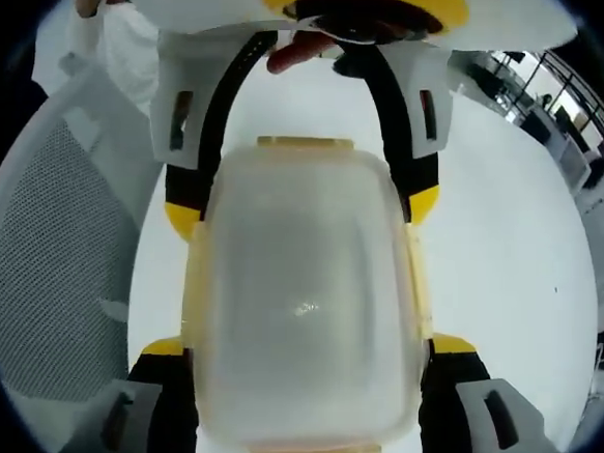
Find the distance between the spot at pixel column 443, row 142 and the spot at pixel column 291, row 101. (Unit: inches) 9.4 in.
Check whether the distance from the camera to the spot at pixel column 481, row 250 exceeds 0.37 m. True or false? False.
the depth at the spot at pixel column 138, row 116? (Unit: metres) 0.174 m.
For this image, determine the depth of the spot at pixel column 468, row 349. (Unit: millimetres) 81 mm.
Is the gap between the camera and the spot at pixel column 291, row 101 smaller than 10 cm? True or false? False.
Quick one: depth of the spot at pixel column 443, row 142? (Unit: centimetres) 8.1 cm.
